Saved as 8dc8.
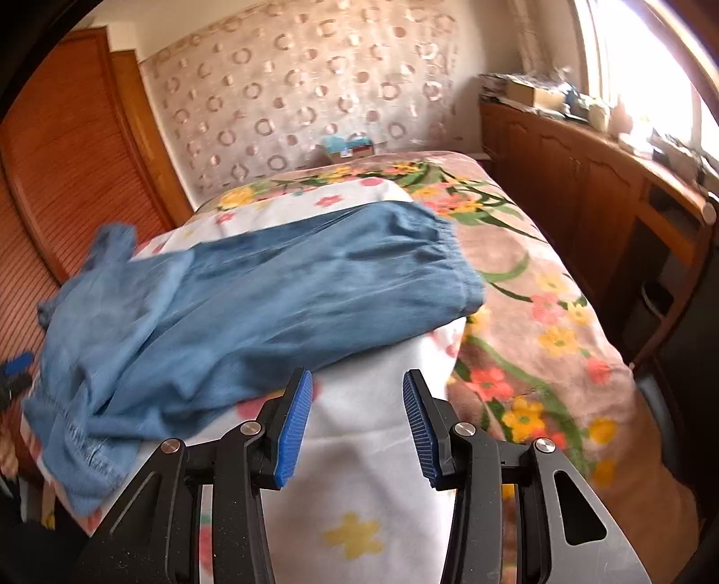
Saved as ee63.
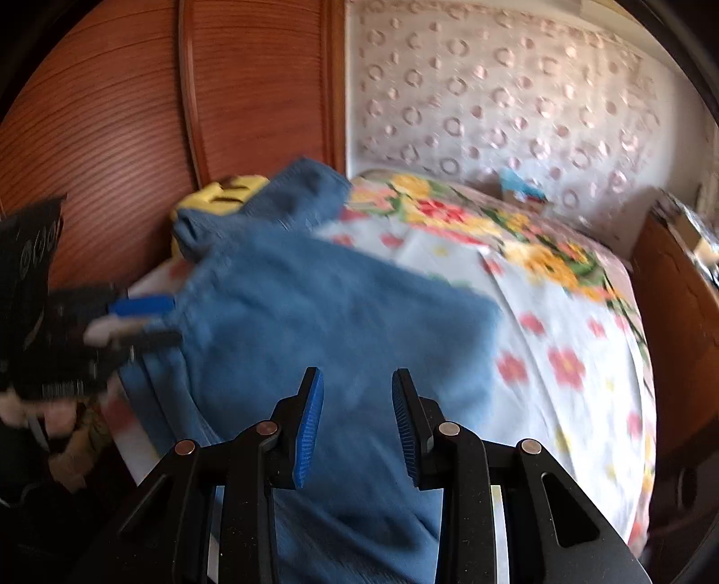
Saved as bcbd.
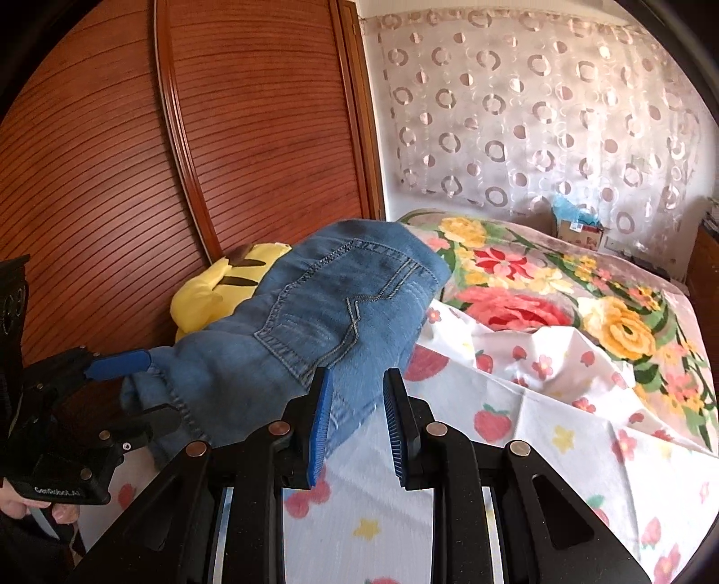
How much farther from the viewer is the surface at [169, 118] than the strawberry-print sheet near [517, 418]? 24.0 centimetres
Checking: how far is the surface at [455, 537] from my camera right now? 4.1 centimetres
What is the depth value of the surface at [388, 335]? 19.4 centimetres
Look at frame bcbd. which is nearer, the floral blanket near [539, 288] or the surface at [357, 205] The floral blanket near [539, 288]
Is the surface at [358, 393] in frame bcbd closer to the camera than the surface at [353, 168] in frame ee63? Yes
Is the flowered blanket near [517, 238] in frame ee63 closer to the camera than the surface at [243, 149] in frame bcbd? No
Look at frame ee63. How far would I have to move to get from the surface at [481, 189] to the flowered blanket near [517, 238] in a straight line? 97.5 centimetres
